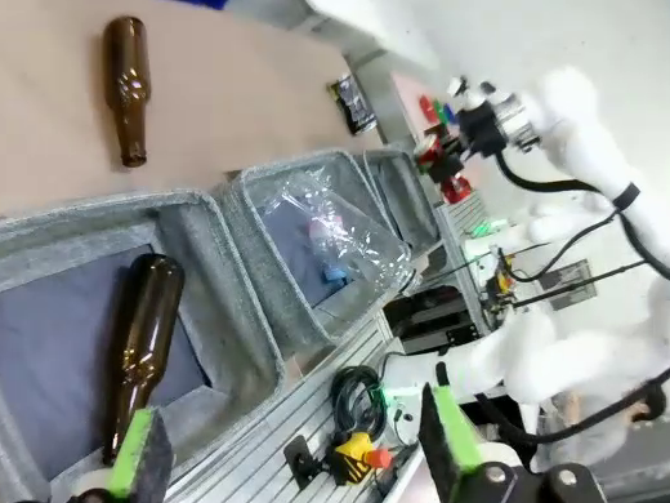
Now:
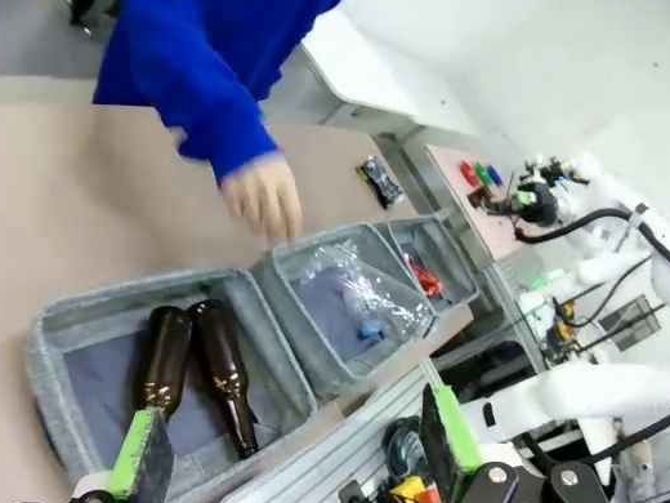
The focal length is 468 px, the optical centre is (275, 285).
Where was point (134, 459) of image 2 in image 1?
on the gripper
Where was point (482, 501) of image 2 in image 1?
on the gripper
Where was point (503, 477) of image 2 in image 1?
on the gripper
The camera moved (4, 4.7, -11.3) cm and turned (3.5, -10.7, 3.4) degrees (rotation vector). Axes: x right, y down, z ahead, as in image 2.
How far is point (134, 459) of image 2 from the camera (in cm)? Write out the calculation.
In image 1: it moves with the camera, so can't triangulate
Depth by eye ≈ 11.0 cm
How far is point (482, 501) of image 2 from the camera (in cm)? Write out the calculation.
In image 1: it moves with the camera, so can't triangulate
Depth by eye ≈ 8.3 cm
